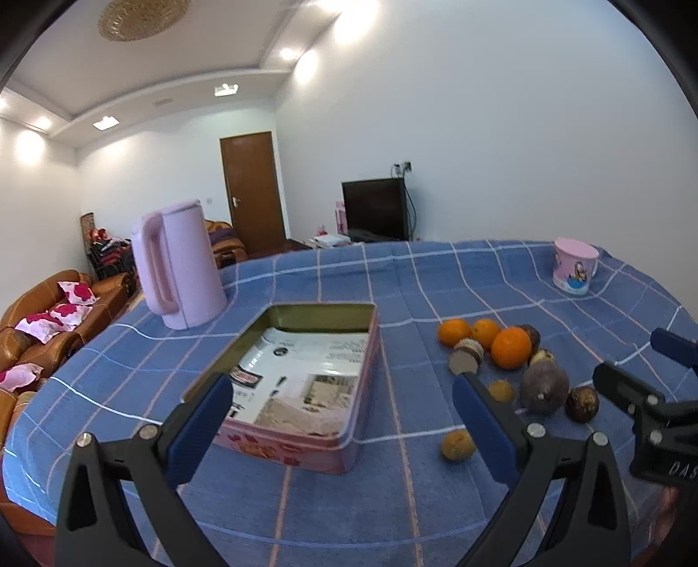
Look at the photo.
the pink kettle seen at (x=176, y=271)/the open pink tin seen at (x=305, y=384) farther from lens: pink kettle
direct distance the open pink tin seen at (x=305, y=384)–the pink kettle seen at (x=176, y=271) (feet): 1
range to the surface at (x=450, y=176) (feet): 4
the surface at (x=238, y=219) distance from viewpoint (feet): 13
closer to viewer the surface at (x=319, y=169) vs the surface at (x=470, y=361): surface at (x=470, y=361)
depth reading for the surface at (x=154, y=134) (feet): 9
